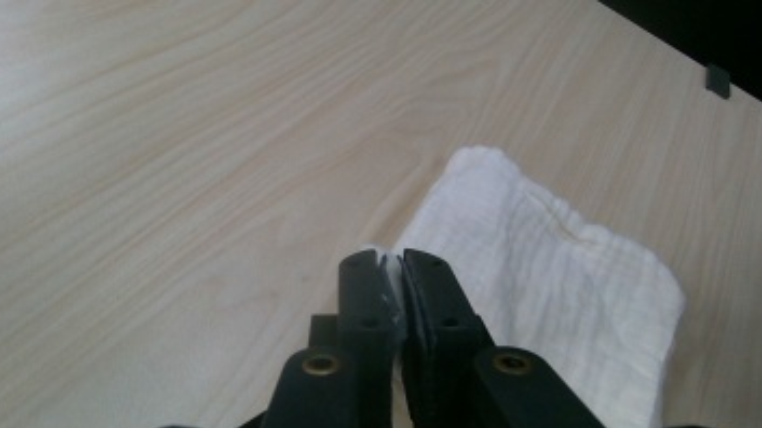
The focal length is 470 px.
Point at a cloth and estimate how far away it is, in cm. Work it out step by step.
Position in the image: (573, 292)
Opposite edges: (432, 186), (664, 367)
Size in pixels = sqrt((664 - 432)^2 + (367 - 186)^2) = 294 px
True size: about 12.6 cm
Depth = focal length * true size / size in pixels = 470 * 12.6 / 294 = 20.1 cm
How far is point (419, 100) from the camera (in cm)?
27.5
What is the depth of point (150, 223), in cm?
18.6
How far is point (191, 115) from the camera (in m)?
0.22
